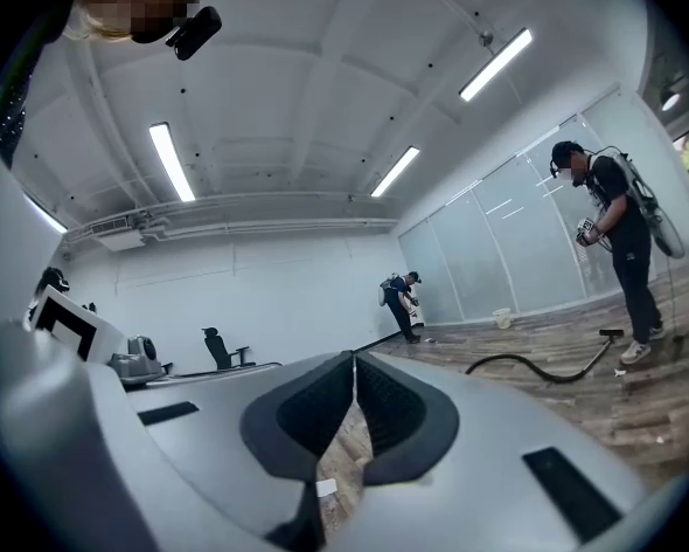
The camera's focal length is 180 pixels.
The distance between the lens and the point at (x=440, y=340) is 2.59 m.
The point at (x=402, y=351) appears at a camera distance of 2.70 m.
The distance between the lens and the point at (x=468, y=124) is 2.05 m.
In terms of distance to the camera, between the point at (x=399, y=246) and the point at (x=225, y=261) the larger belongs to the point at (x=399, y=246).
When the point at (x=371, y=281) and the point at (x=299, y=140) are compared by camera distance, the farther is the point at (x=371, y=281).
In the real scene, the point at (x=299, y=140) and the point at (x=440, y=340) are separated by 4.01 m, point to point.
